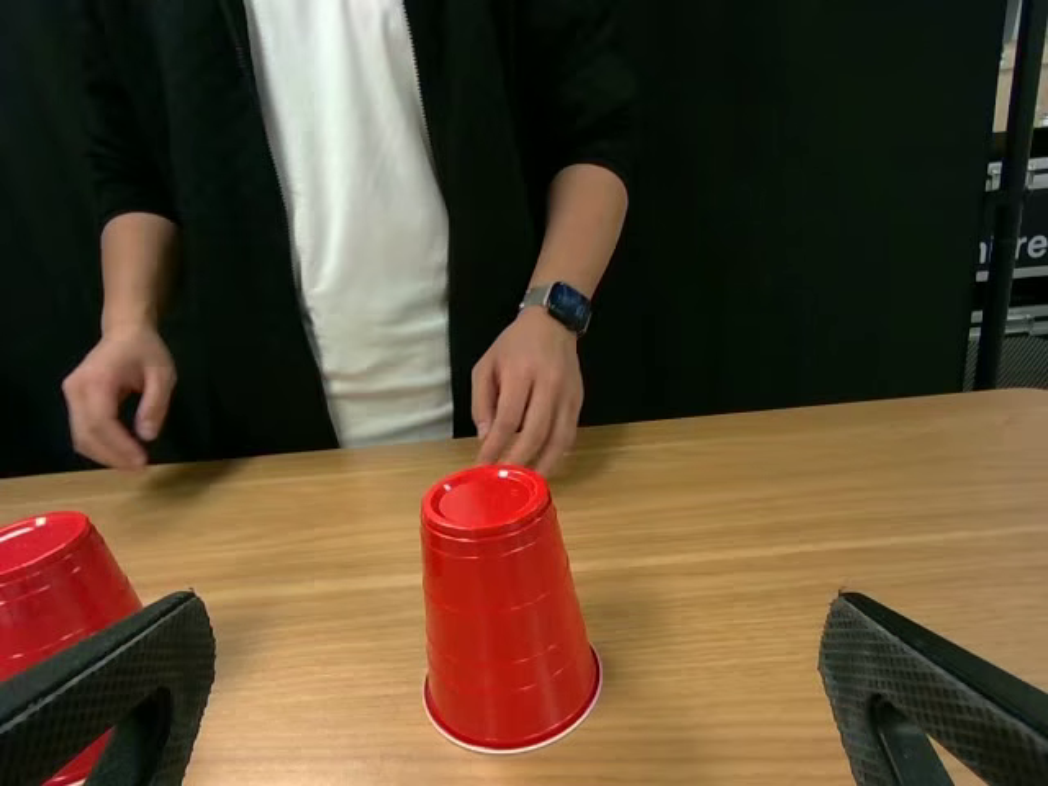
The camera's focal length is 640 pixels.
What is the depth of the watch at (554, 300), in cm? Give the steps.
True span ≈ 5.7 cm
Edge pixels: (531, 289), (590, 318)
Span in the image = √((590 - 531)² + (318 - 289)²) = 66 px
Distance from the camera = focal length · true span / span in the image = 640 · 5.7 / 66 = 55.3 cm
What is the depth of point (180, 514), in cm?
56.8
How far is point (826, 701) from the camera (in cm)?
30.5
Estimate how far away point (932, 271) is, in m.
0.81
